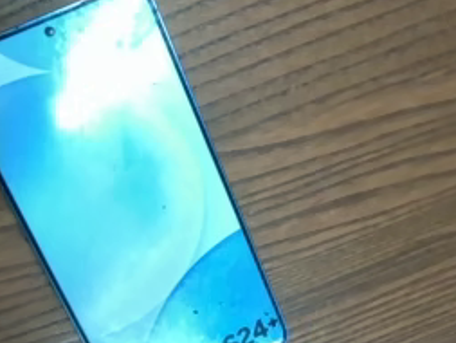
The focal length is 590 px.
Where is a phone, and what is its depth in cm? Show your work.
Position in the image: (74, 94)
Edge pixels: (34, 247), (218, 163)
Span in the image = √((218 - 34)² + (247 - 163)²) = 202 px
True span ≈ 7.3 cm
Depth = focal length · true span / span in the image = 590 · 7.3 / 202 = 21.3 cm
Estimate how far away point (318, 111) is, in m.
0.239
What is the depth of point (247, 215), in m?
0.238
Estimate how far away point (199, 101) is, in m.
0.224
